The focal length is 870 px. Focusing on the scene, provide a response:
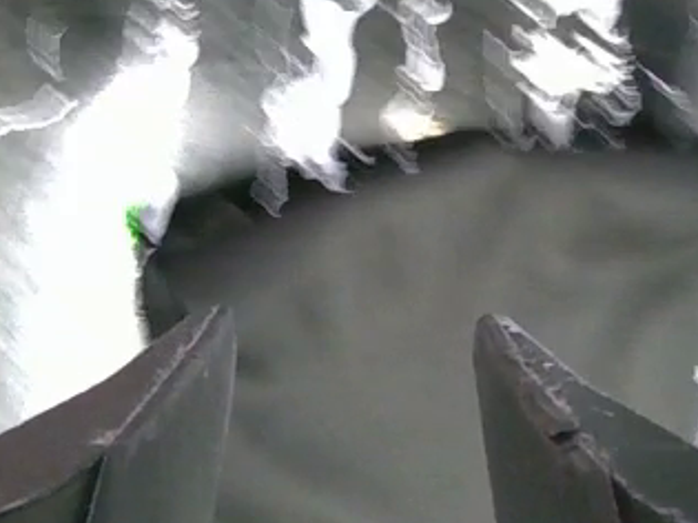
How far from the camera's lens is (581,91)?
337 mm

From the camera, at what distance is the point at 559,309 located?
1.224ft

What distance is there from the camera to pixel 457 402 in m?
0.368

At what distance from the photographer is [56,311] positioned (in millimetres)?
282

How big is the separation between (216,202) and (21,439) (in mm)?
205

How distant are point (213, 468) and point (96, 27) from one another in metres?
0.169

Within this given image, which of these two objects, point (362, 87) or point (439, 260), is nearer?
point (362, 87)

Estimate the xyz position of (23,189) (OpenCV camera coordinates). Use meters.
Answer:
(-0.099, -0.022, 0.264)

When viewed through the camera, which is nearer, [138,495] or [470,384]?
[138,495]

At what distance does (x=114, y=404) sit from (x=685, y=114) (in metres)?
0.325

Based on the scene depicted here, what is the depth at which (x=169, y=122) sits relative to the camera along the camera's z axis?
276 millimetres

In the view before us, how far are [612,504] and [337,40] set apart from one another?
0.237 m

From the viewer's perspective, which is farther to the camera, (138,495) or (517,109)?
(517,109)

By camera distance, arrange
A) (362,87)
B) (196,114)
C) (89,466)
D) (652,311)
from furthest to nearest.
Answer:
1. (652,311)
2. (362,87)
3. (196,114)
4. (89,466)

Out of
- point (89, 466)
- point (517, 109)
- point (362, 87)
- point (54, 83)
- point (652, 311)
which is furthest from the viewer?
point (652, 311)

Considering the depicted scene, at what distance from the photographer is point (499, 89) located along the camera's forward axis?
0.322 metres

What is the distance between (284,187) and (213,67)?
49 millimetres

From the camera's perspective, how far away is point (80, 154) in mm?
268

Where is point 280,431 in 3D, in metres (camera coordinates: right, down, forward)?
(-0.026, 0.065, 0.335)

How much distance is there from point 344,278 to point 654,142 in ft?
0.488

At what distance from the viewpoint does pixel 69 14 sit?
252mm

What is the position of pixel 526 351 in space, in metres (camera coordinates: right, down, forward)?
(0.025, 0.013, 0.124)

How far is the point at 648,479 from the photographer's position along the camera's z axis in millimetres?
79
